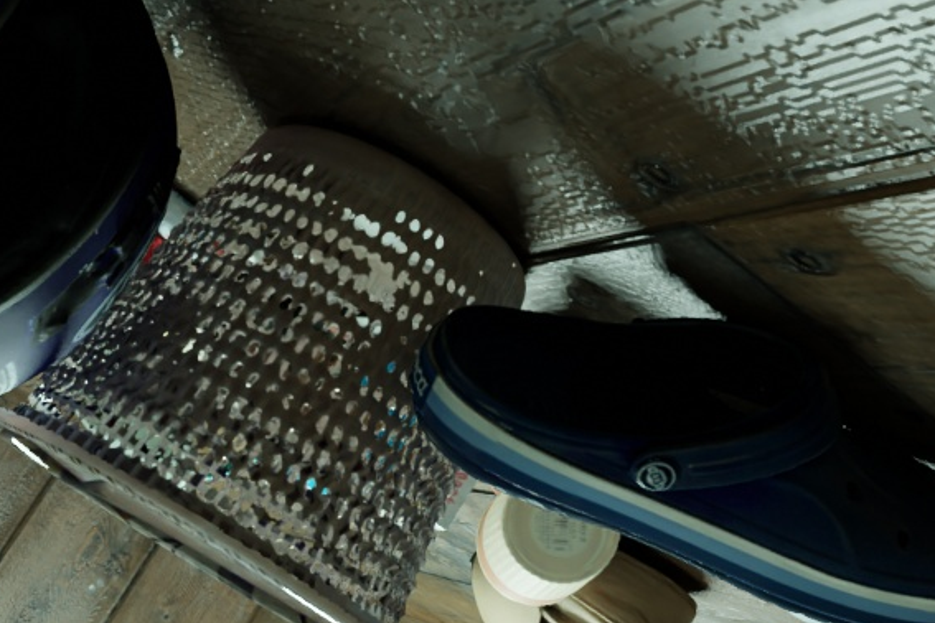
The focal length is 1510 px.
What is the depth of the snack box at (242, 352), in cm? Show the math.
Edges: (232, 236), (232, 442)
Physical size ≈ 14.1 cm
Apparent size = 442 - 236 = 206 px
Depth = focal length · physical size / apparent size = 1510 · 14.1 / 206 = 103.4 cm
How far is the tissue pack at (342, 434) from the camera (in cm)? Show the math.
Edges: (265, 394), (412, 394)
Physical size ≈ 10.1 cm
Apparent size = 412 - 265 = 147 px
Depth = focal length · physical size / apparent size = 1510 · 10.1 / 147 = 103.7 cm
